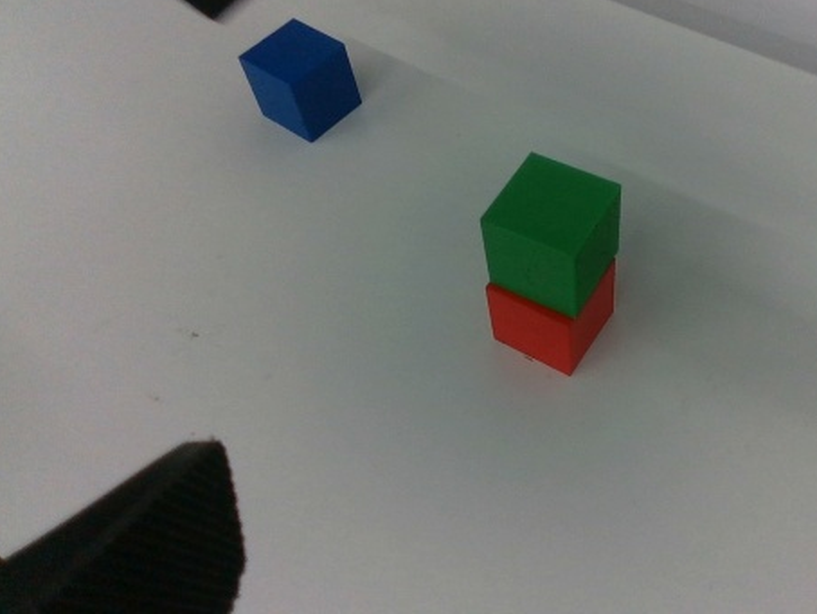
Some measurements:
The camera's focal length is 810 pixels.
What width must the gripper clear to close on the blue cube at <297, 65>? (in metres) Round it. 0.07 metres
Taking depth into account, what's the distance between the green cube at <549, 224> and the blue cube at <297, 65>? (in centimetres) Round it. 25 centimetres
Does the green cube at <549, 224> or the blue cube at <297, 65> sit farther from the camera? the blue cube
